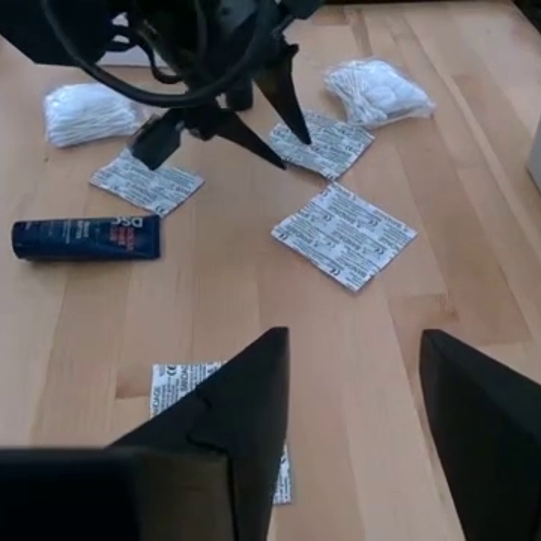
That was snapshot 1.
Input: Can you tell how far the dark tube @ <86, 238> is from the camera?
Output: 365mm.
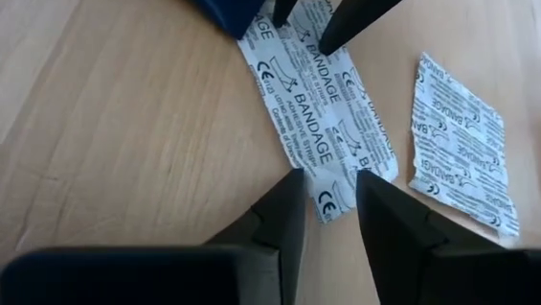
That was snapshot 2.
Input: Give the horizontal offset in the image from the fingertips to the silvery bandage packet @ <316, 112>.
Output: 6mm left.
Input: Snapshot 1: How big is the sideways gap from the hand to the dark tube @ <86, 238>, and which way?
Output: 181mm left.
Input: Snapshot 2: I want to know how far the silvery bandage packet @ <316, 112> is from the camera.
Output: 123mm.
